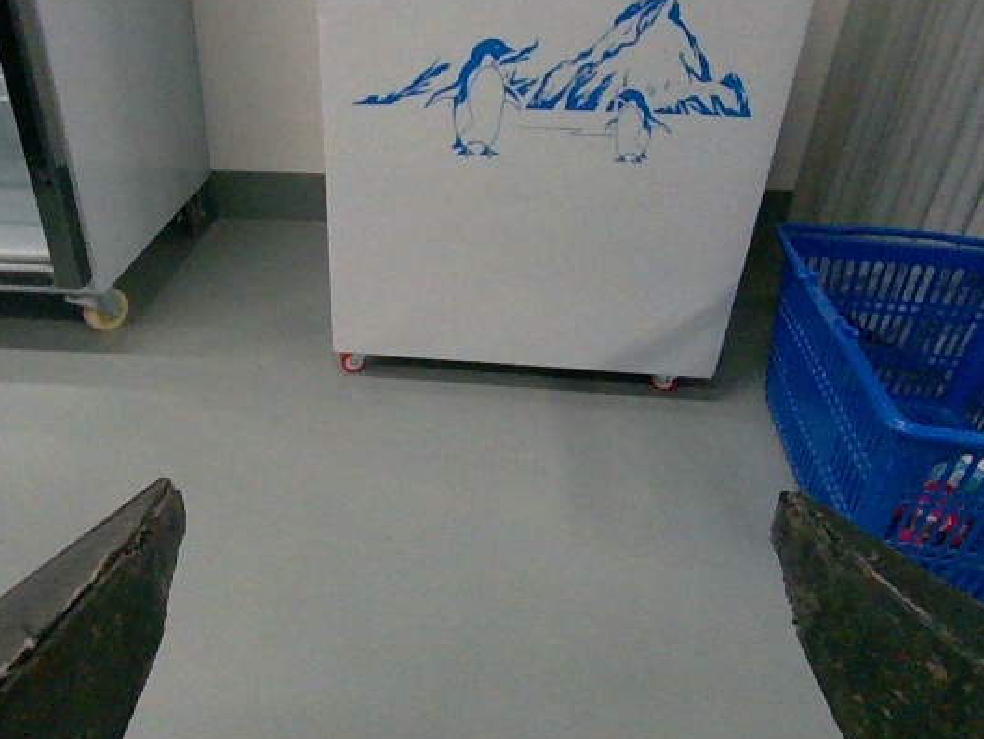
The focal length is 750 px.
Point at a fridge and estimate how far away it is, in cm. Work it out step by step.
Location: (557, 77)
Edge pixels: (326, 142), (774, 142)
Size in pixels = 774 - 326 = 448 px
Actual size ≈ 49.5 cm
Distance from the camera = focal length × actual size / size in pixels = 750 × 49.5 / 448 = 82.9 cm
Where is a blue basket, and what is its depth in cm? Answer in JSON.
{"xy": [908, 447], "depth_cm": 63.7}
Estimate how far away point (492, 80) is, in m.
0.80
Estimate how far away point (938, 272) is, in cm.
92.2
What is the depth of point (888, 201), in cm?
106.3
